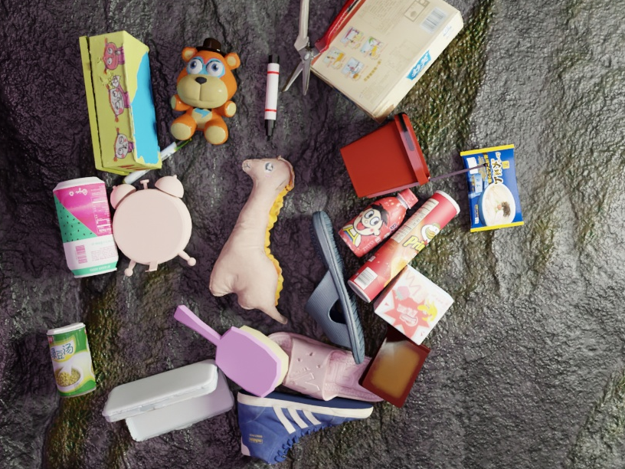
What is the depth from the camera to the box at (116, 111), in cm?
118.1
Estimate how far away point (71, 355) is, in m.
1.224
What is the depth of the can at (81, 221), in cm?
122.7
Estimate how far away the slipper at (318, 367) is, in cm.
120.6
